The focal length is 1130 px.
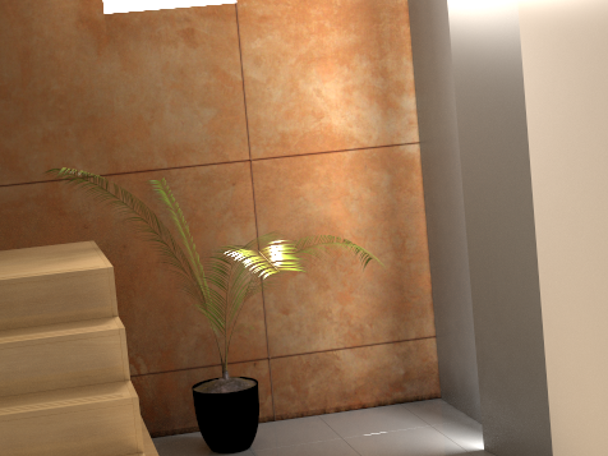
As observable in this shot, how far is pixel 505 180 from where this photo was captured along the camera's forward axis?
428 centimetres

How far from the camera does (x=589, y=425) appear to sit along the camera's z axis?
3.58m

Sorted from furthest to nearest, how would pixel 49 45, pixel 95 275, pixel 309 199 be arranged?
pixel 309 199, pixel 49 45, pixel 95 275

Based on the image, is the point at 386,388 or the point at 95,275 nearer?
the point at 95,275

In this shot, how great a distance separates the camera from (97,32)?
4928 mm

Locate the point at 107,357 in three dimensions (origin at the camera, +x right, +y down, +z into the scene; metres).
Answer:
(-0.66, 0.44, 3.81)

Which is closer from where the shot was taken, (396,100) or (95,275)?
(95,275)

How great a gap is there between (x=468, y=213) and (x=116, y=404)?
1679 millimetres

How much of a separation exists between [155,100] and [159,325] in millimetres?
1015

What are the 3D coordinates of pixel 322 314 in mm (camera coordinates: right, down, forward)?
(82, 401, 5300)

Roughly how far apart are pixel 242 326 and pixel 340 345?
0.48 meters

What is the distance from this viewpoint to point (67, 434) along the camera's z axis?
355cm

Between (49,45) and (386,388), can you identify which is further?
(386,388)

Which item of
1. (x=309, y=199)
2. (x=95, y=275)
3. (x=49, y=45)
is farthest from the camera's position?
(x=309, y=199)

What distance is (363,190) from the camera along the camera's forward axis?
5.30 m

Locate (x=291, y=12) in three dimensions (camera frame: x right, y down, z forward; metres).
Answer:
(-0.06, -0.98, 5.14)

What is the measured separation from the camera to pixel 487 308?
4.50 metres

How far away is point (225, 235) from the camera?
5.15m

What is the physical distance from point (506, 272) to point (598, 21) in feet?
4.40

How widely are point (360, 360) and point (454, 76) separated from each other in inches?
60.2

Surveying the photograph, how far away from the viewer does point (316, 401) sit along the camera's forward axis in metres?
5.33

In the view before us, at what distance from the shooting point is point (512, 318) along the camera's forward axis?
14.3 ft

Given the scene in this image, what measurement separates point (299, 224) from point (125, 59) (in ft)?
3.59
